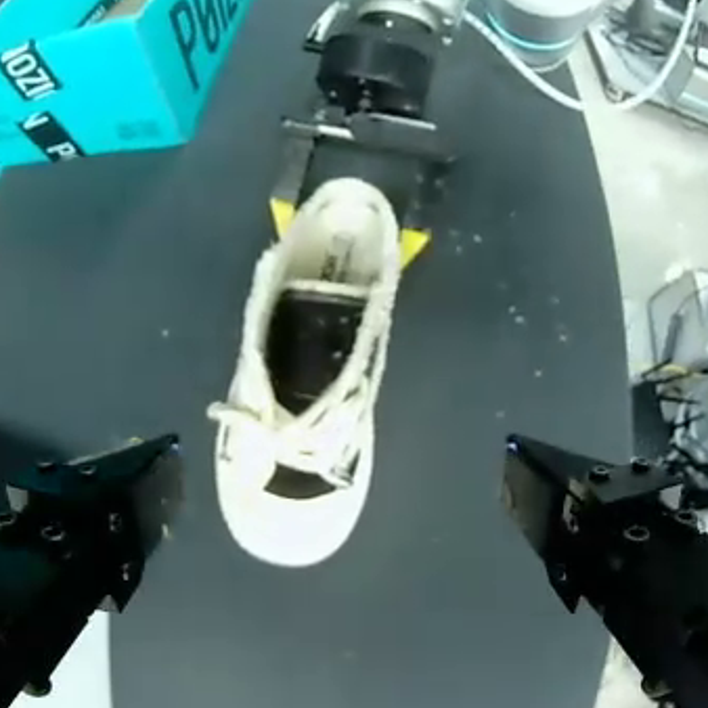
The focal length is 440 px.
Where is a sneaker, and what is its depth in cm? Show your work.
Location: (298, 413)
Edge pixels: (240, 360), (379, 381)
Size in the image = sqrt((379 - 240)^2 + (381 - 360)^2) = 141 px
True size ≈ 7.4 cm
Distance = focal length * true size / size in the image = 440 * 7.4 / 141 = 23.1 cm
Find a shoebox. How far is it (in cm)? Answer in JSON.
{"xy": [99, 59], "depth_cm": 29.6}
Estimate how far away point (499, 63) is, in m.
0.45
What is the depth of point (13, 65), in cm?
28.3
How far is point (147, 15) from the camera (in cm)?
28.0
